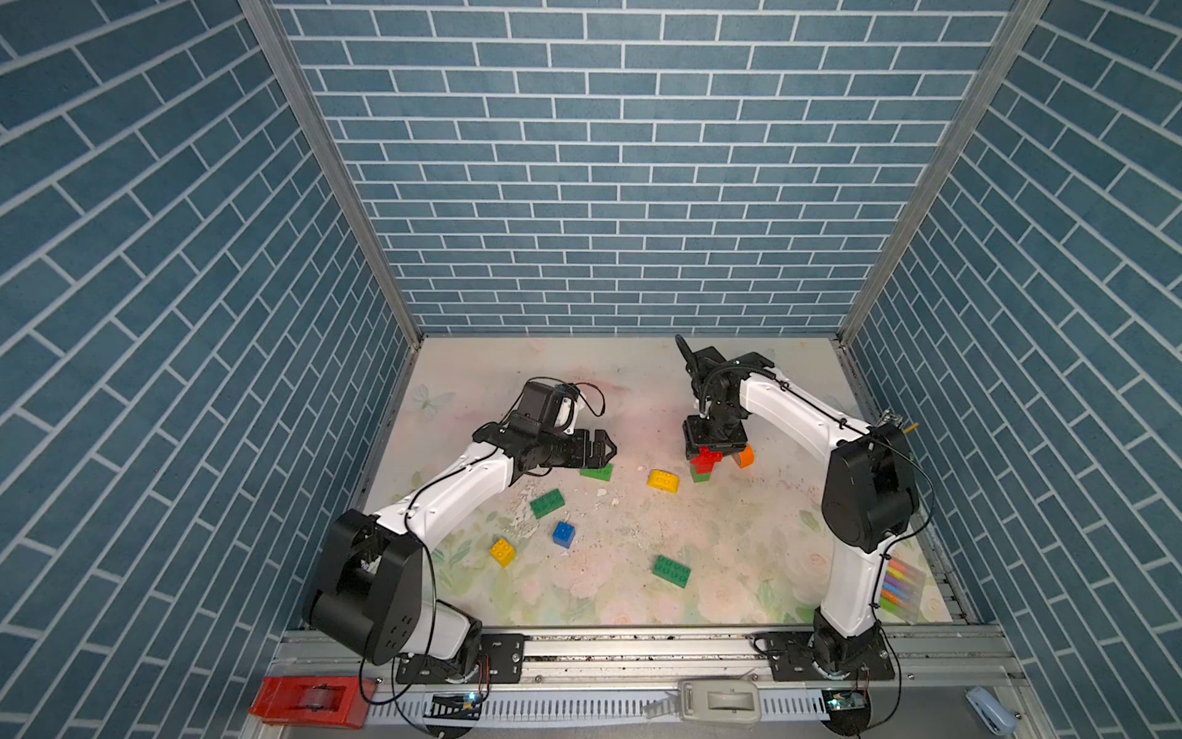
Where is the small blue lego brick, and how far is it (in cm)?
(564, 534), 85.6 cm
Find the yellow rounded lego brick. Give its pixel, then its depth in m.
(659, 478), 0.950 m
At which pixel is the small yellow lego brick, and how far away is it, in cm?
(505, 553), 83.3 cm
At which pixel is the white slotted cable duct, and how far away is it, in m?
(573, 705), 0.716 m
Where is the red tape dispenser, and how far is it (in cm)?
(322, 702), 66.1 cm
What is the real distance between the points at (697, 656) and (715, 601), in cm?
9.3
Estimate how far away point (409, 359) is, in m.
1.244
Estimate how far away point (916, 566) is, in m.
0.857
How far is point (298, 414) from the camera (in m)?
0.813
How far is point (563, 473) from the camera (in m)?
0.975
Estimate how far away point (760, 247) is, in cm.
106.6
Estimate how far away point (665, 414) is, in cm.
108.5
